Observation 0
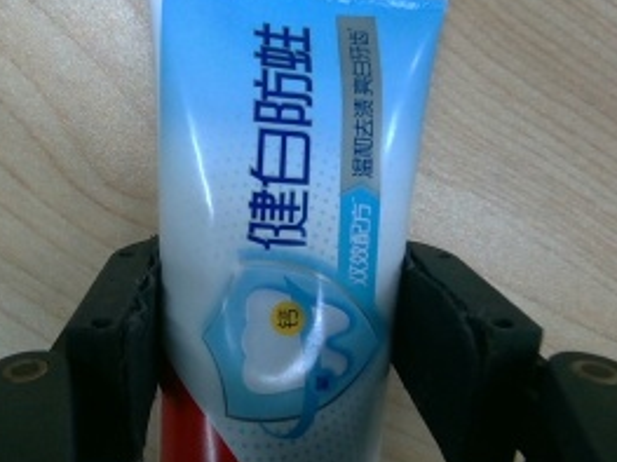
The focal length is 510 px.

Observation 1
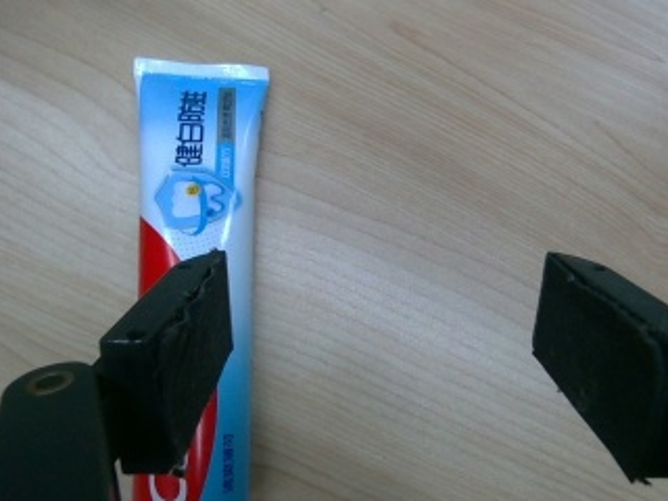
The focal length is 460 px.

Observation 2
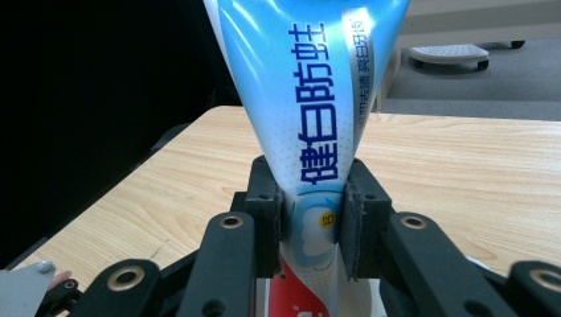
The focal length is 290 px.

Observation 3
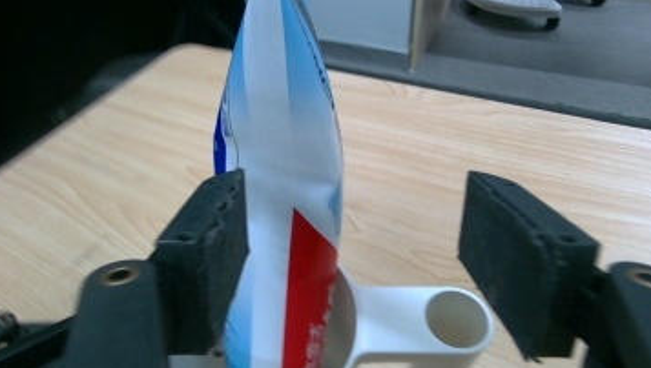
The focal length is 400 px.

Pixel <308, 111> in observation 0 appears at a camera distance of 0.092 metres.
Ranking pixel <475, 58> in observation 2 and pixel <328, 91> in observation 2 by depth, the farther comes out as pixel <475, 58> in observation 2.
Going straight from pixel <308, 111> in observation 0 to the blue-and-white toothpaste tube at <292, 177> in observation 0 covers 0.013 metres.
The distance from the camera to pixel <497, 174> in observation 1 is 0.219 metres.
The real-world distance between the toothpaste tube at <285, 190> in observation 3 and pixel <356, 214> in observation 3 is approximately 0.180 metres.
